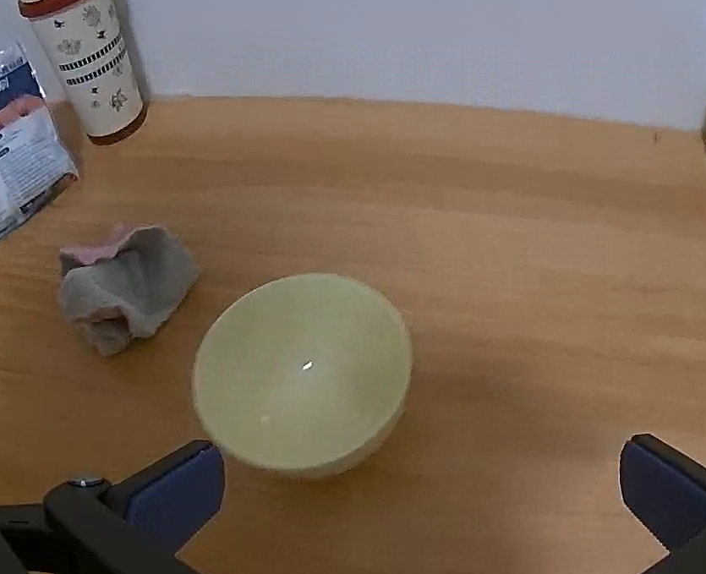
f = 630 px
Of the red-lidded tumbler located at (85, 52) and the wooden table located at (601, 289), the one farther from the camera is the red-lidded tumbler.
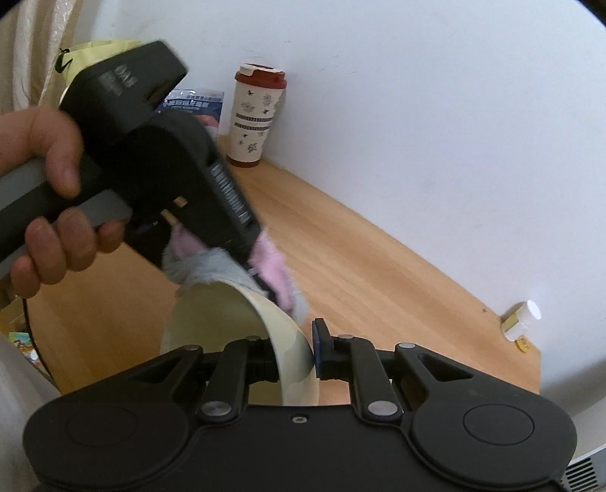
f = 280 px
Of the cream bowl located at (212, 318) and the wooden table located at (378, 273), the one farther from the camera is the wooden table.
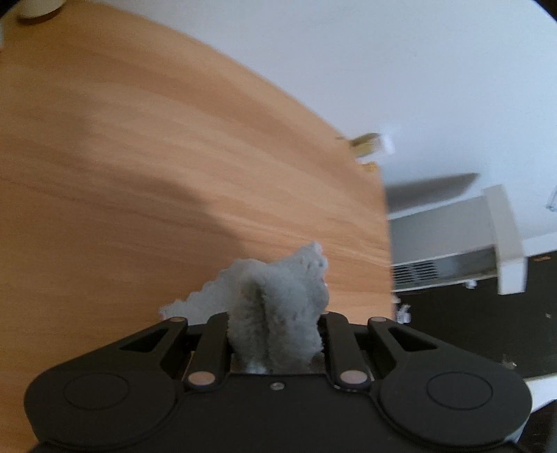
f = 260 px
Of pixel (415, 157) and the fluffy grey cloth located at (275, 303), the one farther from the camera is pixel (415, 157).
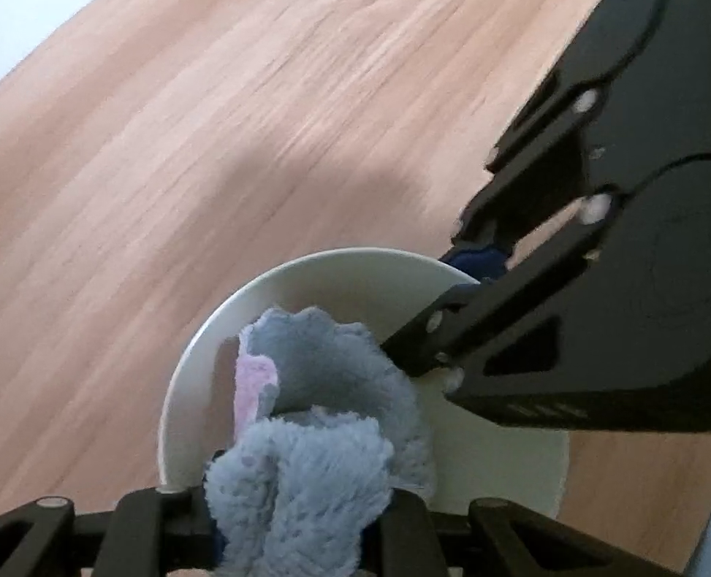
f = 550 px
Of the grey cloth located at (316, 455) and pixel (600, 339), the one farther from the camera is the grey cloth located at (316, 455).
